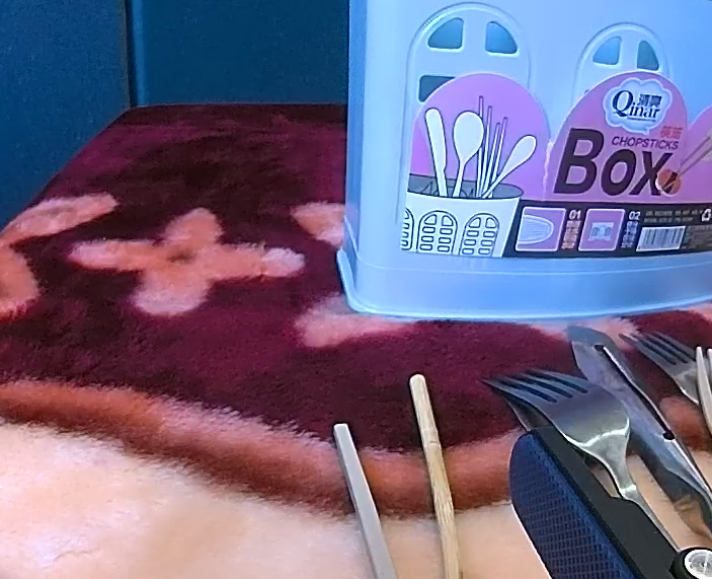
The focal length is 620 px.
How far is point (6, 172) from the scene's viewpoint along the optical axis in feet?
1.759

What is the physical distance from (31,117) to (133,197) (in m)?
0.315

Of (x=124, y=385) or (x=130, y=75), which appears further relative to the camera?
(x=130, y=75)

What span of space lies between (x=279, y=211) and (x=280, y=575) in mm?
216

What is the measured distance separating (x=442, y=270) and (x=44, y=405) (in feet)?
0.487

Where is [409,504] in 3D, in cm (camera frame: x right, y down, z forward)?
(1.5, 5.5, 15.5)

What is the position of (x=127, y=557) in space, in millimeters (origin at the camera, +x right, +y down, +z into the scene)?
(-51, 64, 131)

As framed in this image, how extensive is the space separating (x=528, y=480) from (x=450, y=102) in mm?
134

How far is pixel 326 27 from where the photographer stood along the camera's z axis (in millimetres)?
884

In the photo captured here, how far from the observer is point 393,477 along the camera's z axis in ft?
0.536

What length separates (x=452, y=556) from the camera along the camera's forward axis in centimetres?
14.0

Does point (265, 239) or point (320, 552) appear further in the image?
point (265, 239)

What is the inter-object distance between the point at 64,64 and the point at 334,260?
1.443 ft

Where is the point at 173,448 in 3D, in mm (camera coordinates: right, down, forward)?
(-49, 44, 163)

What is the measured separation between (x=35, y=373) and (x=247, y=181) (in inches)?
7.73

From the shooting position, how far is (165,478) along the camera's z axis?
0.501ft

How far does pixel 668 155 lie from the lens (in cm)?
22.1

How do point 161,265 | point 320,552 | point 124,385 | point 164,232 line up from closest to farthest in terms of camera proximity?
point 320,552 < point 124,385 < point 161,265 < point 164,232

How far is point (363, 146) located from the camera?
0.220m

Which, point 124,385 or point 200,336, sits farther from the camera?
point 200,336

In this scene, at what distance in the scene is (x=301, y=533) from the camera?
144 millimetres

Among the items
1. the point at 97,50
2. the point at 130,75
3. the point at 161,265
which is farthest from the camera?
the point at 130,75

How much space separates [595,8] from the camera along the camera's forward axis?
0.189 metres
